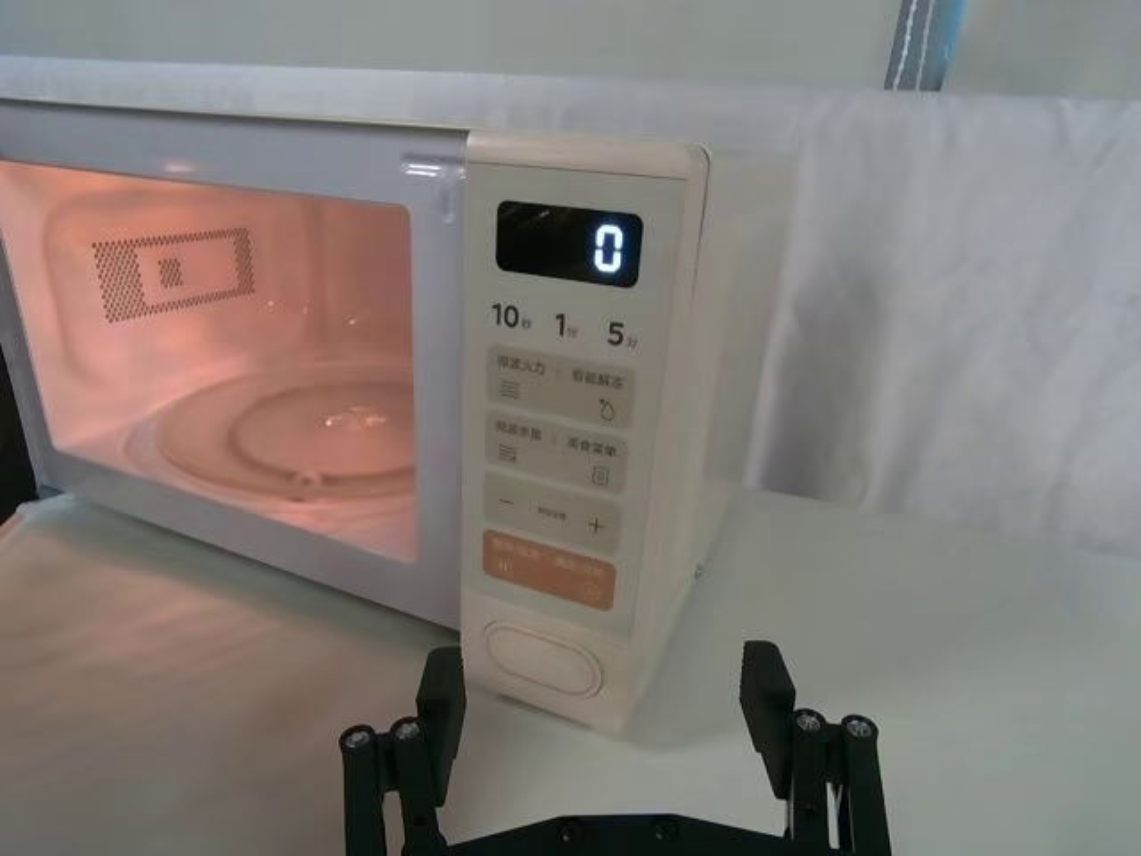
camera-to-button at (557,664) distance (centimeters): 32
